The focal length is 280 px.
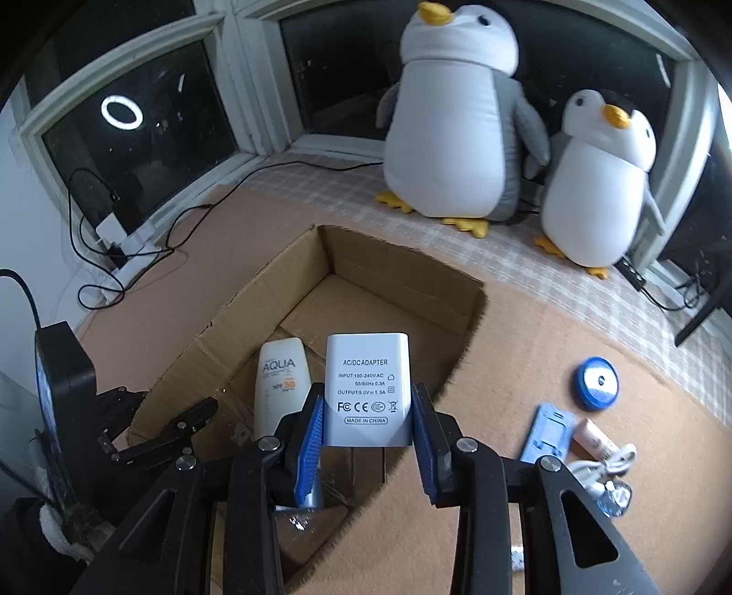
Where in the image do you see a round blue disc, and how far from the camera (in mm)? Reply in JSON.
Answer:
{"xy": [596, 382], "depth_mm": 181}

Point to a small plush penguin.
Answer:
(600, 179)

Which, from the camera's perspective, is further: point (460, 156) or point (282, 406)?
point (460, 156)

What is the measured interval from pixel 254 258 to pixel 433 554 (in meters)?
0.353

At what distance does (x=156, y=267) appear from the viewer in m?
0.357

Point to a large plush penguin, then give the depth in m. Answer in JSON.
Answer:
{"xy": [452, 119], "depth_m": 0.220}

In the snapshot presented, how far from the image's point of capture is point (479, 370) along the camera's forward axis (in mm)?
217

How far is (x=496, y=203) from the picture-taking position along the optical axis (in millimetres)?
277

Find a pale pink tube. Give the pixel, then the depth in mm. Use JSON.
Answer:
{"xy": [594, 439], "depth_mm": 149}

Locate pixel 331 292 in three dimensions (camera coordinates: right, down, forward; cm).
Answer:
(-3.5, -2.5, 27.2)

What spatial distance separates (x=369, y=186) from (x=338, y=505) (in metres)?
0.396

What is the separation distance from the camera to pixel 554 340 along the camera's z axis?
221 millimetres

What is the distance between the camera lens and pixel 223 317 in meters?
0.206

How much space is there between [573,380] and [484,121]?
0.846 feet

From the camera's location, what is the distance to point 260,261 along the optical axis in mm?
322

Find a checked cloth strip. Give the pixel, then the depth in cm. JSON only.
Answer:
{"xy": [594, 298], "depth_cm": 24.2}

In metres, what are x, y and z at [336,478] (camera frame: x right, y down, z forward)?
(-0.022, 0.114, 0.178)

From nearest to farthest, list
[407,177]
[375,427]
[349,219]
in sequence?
[375,427] < [407,177] < [349,219]

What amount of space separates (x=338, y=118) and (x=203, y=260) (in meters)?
0.389

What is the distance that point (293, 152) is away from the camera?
508 mm

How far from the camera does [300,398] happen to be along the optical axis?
193 mm

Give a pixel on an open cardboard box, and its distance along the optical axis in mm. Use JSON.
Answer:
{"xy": [403, 274], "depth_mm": 230}

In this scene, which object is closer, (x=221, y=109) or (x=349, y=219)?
(x=349, y=219)
